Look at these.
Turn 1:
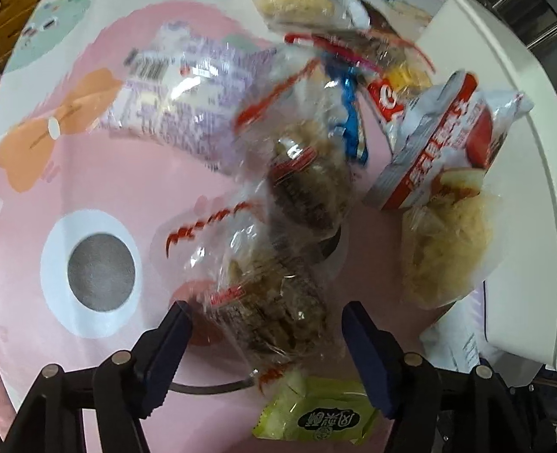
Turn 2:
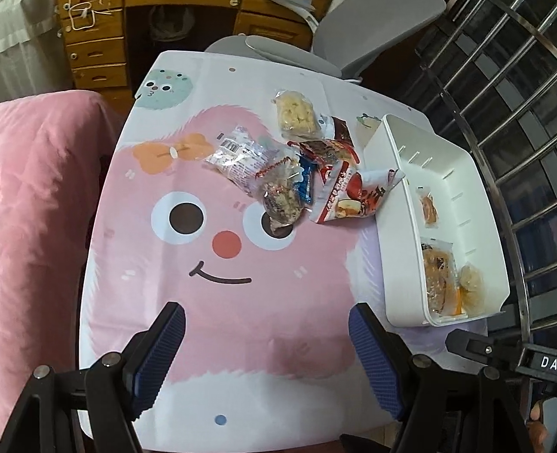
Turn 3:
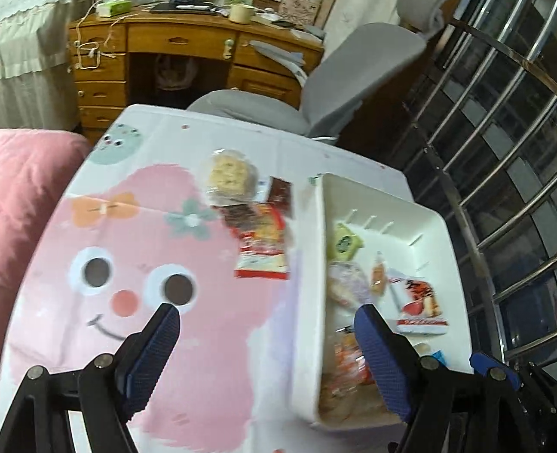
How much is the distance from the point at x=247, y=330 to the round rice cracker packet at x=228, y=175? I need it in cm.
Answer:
22.5
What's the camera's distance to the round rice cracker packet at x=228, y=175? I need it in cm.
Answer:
39.2
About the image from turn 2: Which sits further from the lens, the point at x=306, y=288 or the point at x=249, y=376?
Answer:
point at x=306, y=288
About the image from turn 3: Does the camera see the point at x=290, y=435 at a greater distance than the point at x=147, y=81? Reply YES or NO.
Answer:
NO
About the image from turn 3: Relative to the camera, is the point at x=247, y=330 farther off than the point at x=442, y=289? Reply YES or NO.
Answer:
NO
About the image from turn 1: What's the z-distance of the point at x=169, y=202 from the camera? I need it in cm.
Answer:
12.8
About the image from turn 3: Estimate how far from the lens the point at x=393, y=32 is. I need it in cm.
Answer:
56.9
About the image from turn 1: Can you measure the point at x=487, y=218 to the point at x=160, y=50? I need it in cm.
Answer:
21.1
